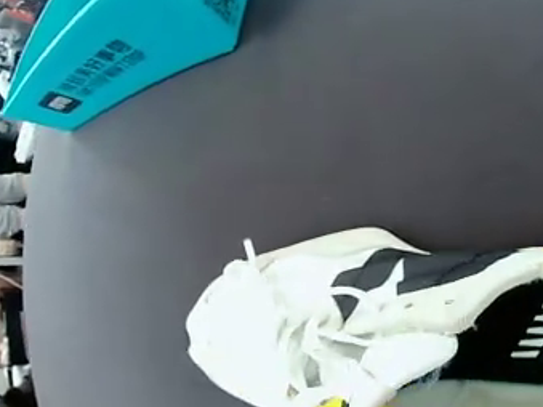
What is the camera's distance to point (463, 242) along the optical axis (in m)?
0.179

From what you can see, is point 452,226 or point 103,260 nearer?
point 452,226

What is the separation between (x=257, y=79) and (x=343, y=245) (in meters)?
0.173

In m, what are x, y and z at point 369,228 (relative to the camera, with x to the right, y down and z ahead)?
(0.061, 0.015, 0.207)

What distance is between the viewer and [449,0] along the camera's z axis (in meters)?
0.209

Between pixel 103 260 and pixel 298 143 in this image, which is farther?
pixel 103 260

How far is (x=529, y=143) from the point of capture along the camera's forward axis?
0.165 meters

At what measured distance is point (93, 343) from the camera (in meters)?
0.380

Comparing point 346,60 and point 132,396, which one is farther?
point 132,396

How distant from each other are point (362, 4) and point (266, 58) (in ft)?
0.310

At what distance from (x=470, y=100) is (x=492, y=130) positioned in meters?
0.026

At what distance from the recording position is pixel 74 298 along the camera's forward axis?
418 millimetres

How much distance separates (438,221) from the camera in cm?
18.9

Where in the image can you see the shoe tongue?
[402, 366]

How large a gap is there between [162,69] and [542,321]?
39.4cm

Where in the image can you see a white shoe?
(332, 318)

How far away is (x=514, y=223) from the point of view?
0.537ft

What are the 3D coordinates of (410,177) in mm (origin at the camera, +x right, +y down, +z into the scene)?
(87, -19, 203)

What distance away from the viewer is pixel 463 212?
18.2 centimetres
